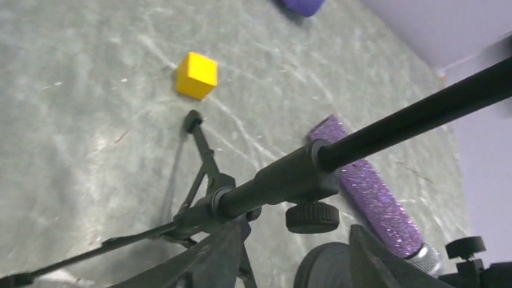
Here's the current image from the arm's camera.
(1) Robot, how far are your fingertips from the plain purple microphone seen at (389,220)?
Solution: 27.1 centimetres
